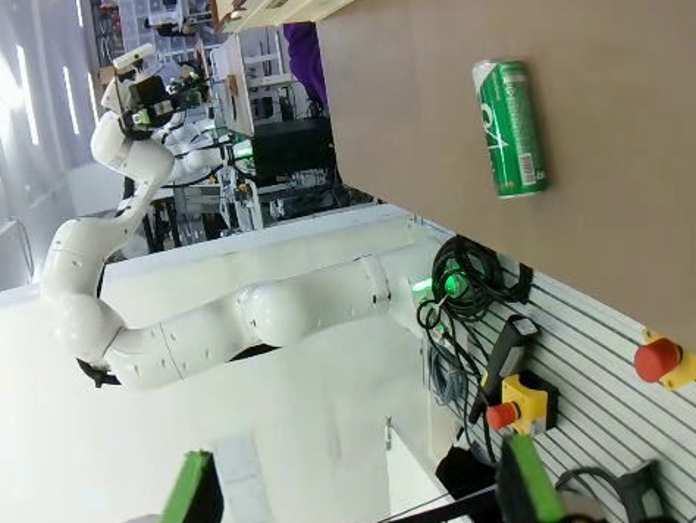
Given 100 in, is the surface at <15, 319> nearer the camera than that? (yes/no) yes
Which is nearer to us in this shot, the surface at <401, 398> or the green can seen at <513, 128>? the green can seen at <513, 128>
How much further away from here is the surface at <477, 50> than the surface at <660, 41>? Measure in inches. 9.2 in
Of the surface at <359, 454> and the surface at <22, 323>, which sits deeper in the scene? the surface at <359, 454>
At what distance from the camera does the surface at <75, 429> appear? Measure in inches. 45.6 in
